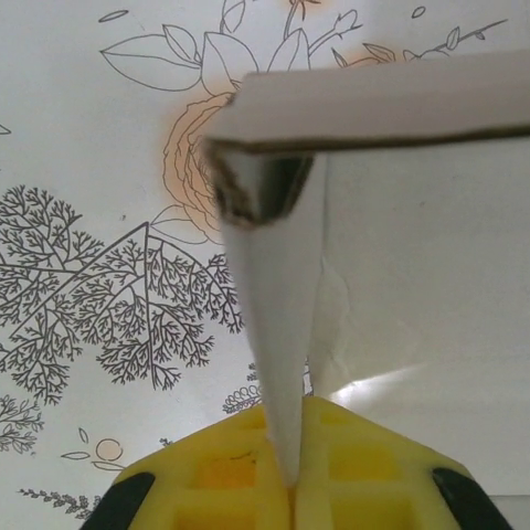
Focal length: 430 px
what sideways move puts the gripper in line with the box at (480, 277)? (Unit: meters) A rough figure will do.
Approximately 0.05 meters to the right.
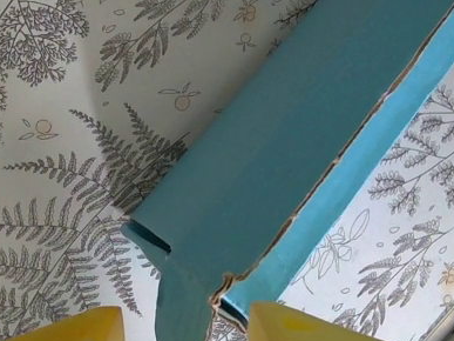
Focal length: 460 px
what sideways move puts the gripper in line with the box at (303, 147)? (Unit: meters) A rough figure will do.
Approximately 0.03 meters to the right.
